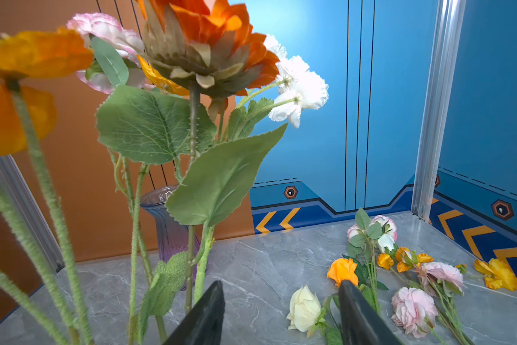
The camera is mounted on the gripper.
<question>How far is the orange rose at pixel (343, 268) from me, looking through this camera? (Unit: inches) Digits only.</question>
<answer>17.3</answer>
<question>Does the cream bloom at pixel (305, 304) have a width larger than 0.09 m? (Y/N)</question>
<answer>N</answer>
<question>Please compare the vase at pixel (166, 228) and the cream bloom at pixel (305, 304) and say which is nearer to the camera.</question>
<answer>cream bloom</answer>
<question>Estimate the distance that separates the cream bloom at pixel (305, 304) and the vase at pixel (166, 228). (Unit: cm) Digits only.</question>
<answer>32.6</answer>
